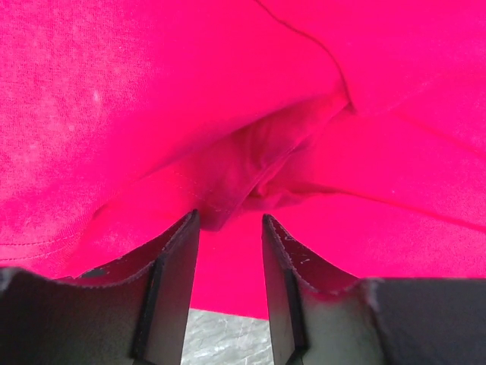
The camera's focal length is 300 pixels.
* **the red cloth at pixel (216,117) sideways distance from gripper:** Left by 0.005 m.
* **the red cloth forward separation from the jaw tips along the gripper's axis:** 0.023 m.
